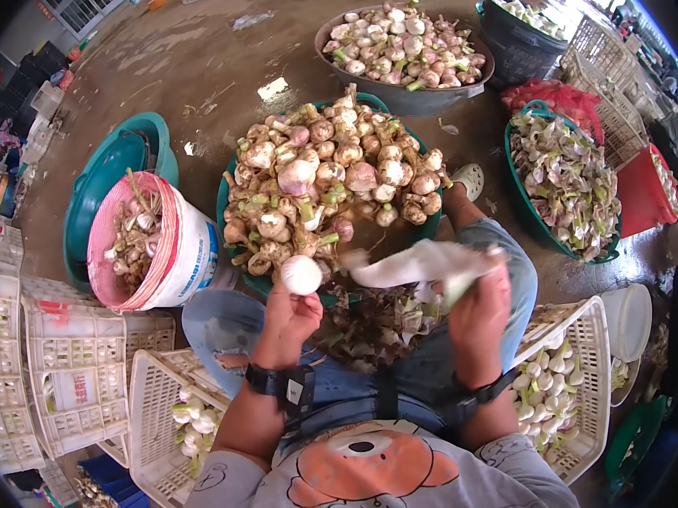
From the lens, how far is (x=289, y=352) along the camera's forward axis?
32.2cm

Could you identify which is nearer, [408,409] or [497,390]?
[497,390]

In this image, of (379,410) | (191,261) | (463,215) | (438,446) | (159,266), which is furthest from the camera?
(463,215)

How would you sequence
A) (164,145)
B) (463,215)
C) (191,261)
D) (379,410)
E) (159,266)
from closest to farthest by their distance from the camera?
(379,410)
(159,266)
(191,261)
(463,215)
(164,145)

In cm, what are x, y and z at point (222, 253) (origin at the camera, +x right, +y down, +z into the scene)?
(-30.2, -0.1, 62.7)

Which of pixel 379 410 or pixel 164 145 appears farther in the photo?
pixel 164 145

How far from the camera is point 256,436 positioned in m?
0.263

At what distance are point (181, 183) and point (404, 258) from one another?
0.944 m

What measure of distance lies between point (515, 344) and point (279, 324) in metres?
0.375

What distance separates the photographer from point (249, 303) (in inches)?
16.99

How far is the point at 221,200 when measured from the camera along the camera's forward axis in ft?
2.001

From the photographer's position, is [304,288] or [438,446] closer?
[438,446]

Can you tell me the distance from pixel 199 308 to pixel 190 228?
0.581ft

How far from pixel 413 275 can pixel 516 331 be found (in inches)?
9.58

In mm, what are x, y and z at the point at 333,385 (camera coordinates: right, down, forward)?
(-8, 225, 404)

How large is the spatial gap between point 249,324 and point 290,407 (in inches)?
6.93

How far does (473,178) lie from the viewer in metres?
0.695

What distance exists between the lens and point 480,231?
0.485m

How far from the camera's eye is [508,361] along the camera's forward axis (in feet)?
1.103

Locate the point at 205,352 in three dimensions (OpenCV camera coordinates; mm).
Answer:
(-234, 172, 390)

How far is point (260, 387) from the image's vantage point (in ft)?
0.961

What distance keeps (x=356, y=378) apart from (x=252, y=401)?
21.0 cm

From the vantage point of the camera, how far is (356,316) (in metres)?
0.566
